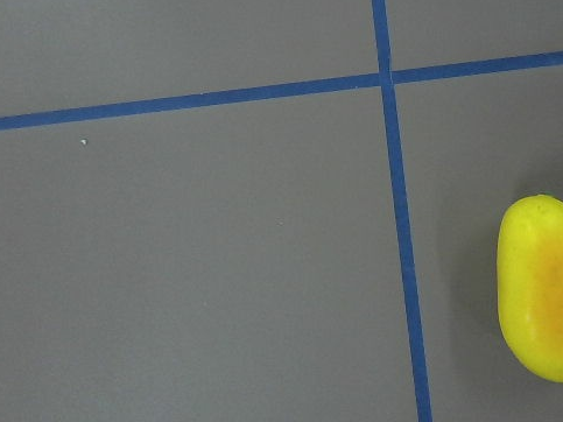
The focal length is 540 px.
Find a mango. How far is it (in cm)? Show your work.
Position in the image: (548, 288)
Edges: (548, 195), (548, 379)
Span in the image = 379 - 195 = 184 px
Physical span: about 11.5 cm
Distance = focal length * physical span / span in the image = 540 * 11.5 / 184 = 33.8 cm
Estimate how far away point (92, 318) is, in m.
0.399
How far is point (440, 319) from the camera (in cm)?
38.5
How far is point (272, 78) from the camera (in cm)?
39.4
